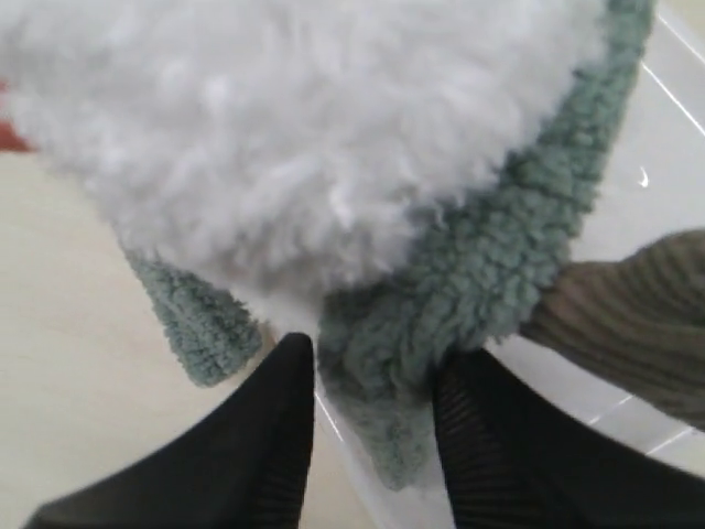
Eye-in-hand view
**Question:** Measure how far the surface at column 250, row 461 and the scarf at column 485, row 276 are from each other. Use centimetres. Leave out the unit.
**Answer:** 5.2

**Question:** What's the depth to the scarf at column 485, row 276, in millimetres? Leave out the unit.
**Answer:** 98

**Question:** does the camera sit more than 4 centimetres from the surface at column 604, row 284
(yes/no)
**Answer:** Yes.

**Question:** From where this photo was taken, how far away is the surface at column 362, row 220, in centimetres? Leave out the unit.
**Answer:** 8.0

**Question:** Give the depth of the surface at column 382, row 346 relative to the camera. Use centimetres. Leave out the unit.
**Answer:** 10.6

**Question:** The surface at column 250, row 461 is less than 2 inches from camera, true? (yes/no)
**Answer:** No.

